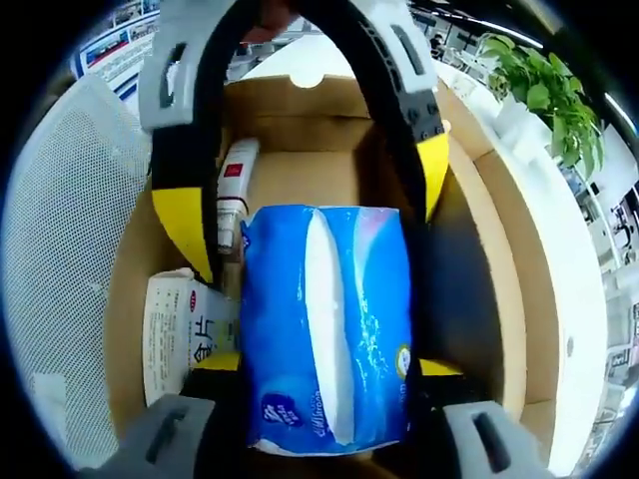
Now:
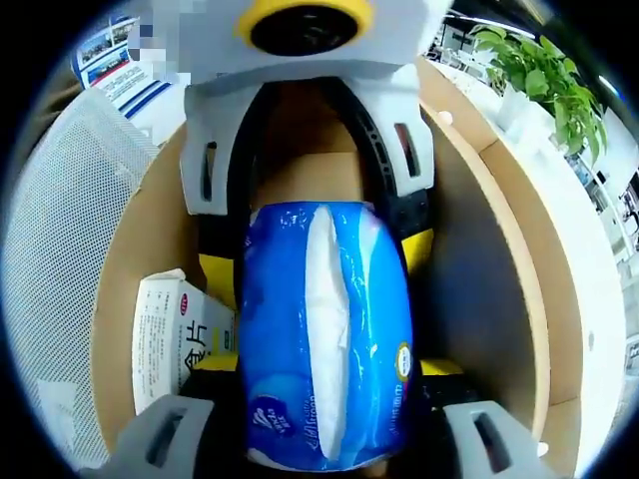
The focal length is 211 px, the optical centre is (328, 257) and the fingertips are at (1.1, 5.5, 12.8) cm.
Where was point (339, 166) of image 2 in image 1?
[337, 166]
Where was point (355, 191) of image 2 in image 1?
[351, 192]
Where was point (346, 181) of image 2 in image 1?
[344, 182]
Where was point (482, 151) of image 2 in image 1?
[477, 159]
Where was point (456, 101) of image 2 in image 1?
[456, 111]
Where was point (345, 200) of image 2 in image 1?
[342, 205]
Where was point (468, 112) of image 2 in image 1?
[467, 122]
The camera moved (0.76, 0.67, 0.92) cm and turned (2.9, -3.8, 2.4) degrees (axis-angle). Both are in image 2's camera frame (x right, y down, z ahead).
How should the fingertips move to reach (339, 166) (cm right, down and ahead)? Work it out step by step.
Match in image 1: (337, 166)
Lens distortion: small
Corrected for the turn = (337, 166) rotated by (-2.9, 3.8, -2.4) degrees = (347, 177)
Shift in y = 177 - 166 = 11 px
Pixels from centre = 177 - 257 = -80 px
Depth = (focal length * move down - pixels from centre * move ahead) / shift = (211 * 0.67 - (-80) * 0.92) / 11 = (141.37 - (-73.6)) / 11 = 214.97 / 11 = 19.5 cm
Right of the camera ~ 1.1 cm
Down from the camera ~ -9.1 cm
From the fingertips = (right, down, depth) - fingertips = (1.1, -9.1, 19.5) - (1.1, 5.5, 12.8) = (0.0, -14.6, 6.7) cm
If I closed now, would that point be between the fingertips? no
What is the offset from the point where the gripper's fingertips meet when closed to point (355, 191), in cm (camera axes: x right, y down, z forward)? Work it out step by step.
Match in image 1: (351, 192)
Lens distortion: small
Corrected for the turn = (351, 192) rotated by (-2.9, 3.8, -2.4) degrees = (362, 202)
Shift in y = 202 - 191 = 11 px
Pixels from centre = 202 - 257 = -55 px
Depth = (focal length * move down - pixels from centre * move ahead) / shift = (211 * 0.67 - (-55) * 0.92) / 11 = (141.37 - (-50.6)) / 11 = 191.97 / 11 = 17.5 cm
Right of the camera ~ 2.3 cm
Down from the camera ~ -5.7 cm
From the fingertips = (right, down, depth) - fingertips = (2.3, -5.7, 17.5) - (1.1, 5.5, 12.8) = (1.2, -11.2, 4.7) cm
If I closed now, would that point be between the fingertips? no
